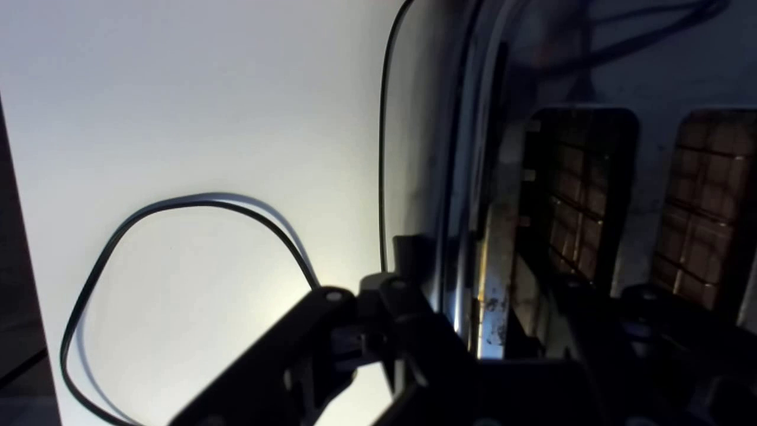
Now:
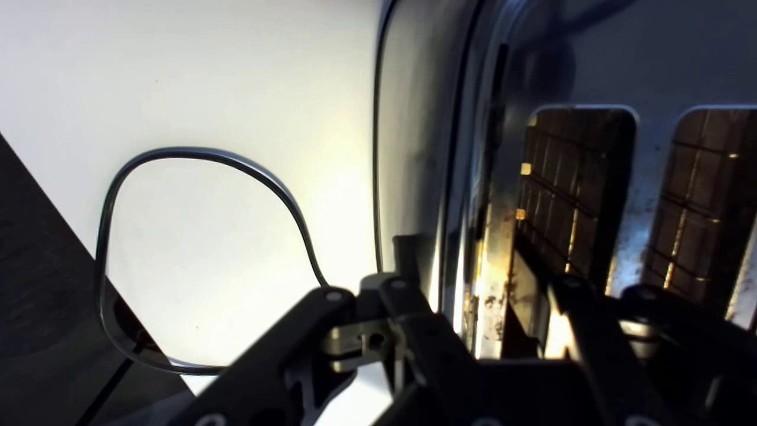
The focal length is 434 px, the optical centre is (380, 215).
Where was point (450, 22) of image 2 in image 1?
moved
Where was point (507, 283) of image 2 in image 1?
moved
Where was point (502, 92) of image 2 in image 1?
moved
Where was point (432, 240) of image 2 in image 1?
moved
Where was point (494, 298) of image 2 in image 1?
moved
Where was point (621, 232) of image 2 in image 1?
moved
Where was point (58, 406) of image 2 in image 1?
out of view
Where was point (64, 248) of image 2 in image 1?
hidden
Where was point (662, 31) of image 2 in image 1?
out of view
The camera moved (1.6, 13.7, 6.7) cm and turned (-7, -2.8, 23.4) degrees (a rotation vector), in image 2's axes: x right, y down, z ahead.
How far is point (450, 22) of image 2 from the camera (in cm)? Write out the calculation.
Match in image 1: it moved, so can't triangulate
Depth ≈ 14.1 cm
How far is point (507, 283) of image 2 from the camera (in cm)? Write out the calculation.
Match in image 1: it moved, so can't triangulate
Depth ≈ 15.3 cm
